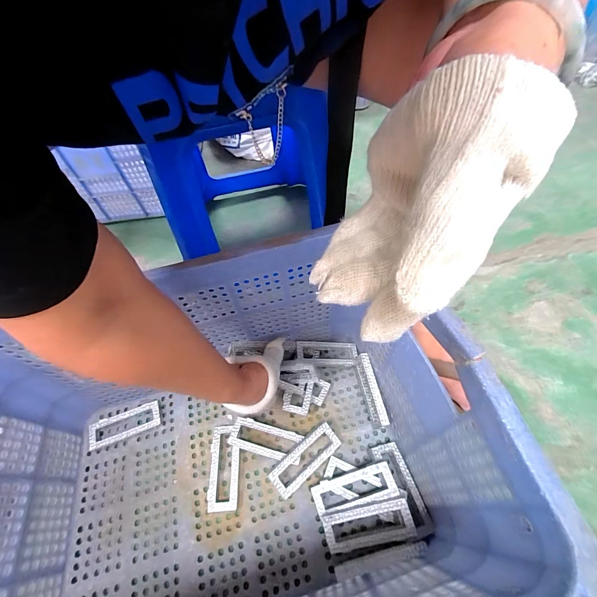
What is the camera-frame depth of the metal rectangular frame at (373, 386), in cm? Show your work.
Opposite edges: (359, 353), (382, 428)
Physical span across the view ≈ 12.7 cm
Span in the image = √((382 - 359)² + (428 - 353)²) = 78 px
Focal length ≈ 300 px
Distance = focal length · physical span / span in the image = 300 · 12.7 / 78 = 48.8 cm
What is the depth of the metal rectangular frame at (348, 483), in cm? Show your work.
Opposite edges: (314, 501), (393, 477)
Physical span across the view ≈ 11.4 cm
Span in the image = √((393 - 314)² + (501 - 477)²) = 83 px
Distance = focal length · physical span / span in the image = 300 · 11.4 / 83 = 41.2 cm
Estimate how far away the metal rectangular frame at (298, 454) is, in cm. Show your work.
Opposite edges: (333, 431), (275, 489)
Physical span across the view ≈ 12.2 cm
Span in the image = √((333 - 275)² + (489 - 431)²) = 82 px
Distance = focal length · physical span / span in the image = 300 · 12.2 / 82 = 44.6 cm
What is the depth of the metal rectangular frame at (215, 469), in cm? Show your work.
Opposite edges: (225, 425), (221, 512)
Physical span across the view ≈ 13.4 cm
Span in the image = √((225 - 221)² + (512 - 425)²) = 87 px
Distance = focal length · physical span / span in the image = 300 · 13.4 / 87 = 46.2 cm
